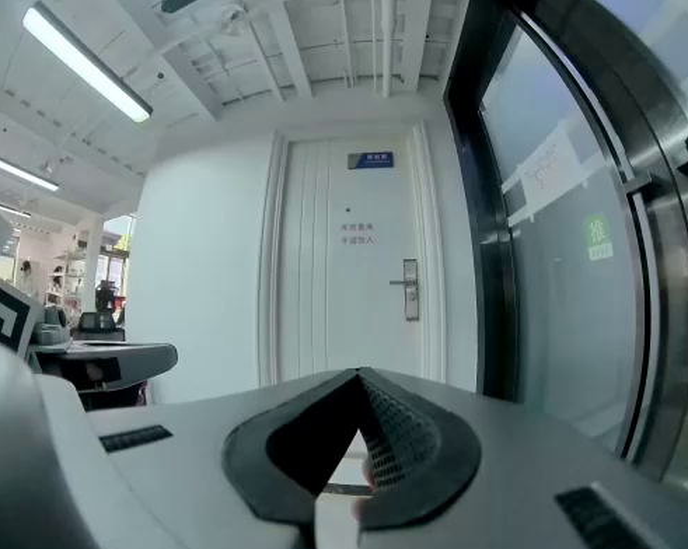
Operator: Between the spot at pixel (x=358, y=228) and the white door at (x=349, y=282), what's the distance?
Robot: Estimated: 30.5 cm.
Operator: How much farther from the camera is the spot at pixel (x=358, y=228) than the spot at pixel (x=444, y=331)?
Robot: Approximately 17.7 cm.
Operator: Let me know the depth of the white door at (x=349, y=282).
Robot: It's roughly 115.3 cm from the lens.
